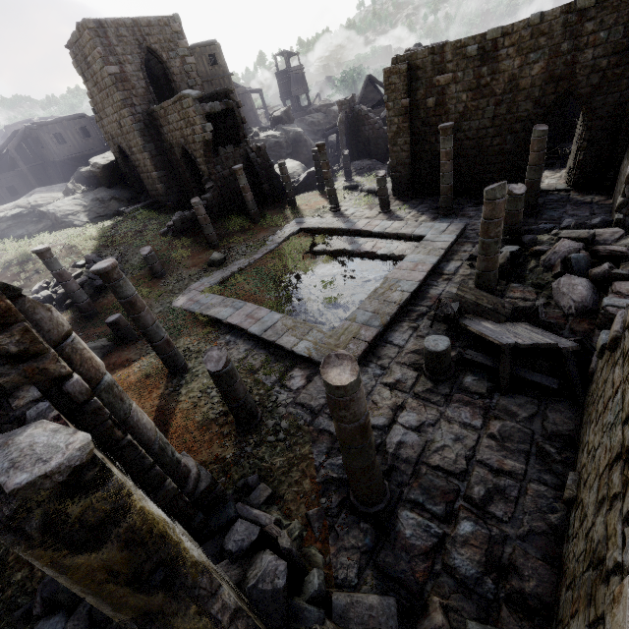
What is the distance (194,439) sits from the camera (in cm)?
754

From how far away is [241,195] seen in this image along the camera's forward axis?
842 inches

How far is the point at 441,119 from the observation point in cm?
1605

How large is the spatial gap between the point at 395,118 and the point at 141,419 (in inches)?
736

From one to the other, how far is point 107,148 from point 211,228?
2481cm

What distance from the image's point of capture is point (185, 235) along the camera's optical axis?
1866 centimetres

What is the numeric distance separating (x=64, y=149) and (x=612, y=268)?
40409mm

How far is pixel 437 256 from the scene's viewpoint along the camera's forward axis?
463 inches

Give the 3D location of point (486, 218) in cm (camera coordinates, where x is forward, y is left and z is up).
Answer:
(817, -448, 249)

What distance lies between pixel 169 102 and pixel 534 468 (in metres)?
23.0

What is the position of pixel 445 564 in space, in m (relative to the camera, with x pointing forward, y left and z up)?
(4.74, -1.98, -3.77)

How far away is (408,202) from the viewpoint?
60.1 feet

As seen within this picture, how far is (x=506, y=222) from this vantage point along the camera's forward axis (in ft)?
36.4

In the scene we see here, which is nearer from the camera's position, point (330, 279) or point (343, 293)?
point (343, 293)

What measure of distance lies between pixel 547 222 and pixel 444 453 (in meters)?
11.4

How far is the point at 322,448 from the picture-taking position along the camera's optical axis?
683 cm

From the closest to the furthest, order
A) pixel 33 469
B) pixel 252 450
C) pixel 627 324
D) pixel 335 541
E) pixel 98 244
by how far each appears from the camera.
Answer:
1. pixel 33 469
2. pixel 627 324
3. pixel 335 541
4. pixel 252 450
5. pixel 98 244

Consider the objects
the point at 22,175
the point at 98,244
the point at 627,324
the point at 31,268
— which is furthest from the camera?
the point at 22,175

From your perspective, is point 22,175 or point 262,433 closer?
point 262,433

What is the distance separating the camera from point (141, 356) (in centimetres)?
1087

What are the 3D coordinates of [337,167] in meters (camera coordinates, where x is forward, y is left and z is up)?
(28.83, -2.12, 13.47)

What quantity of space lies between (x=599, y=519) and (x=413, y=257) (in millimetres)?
9885

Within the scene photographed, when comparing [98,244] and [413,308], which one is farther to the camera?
[98,244]
